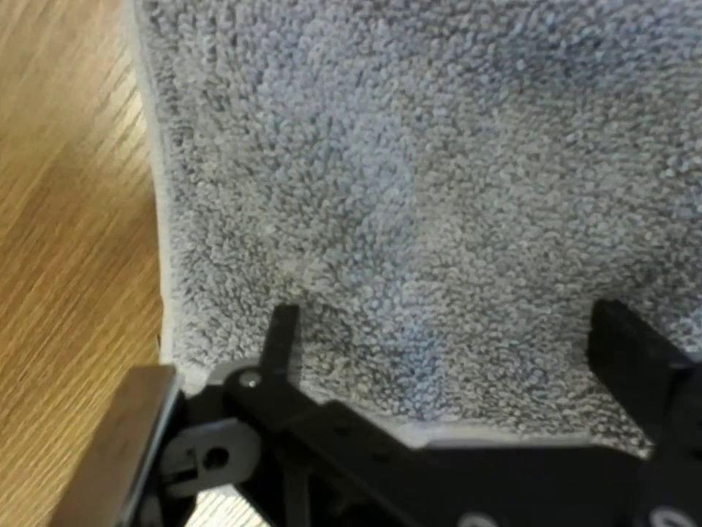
- Tell me how far into the scene point x=612, y=289 sits, measured from the camera.
A: 16.7 cm
B: 7.8 cm
C: 35.6 cm
- A
- I'd like the distance from the camera to point x=297, y=437.
A: 9.1 cm
B: 4.2 cm
- A
- How much distance separates the camera from point x=555, y=252?
A: 31.8 cm
B: 16.5 cm
- B
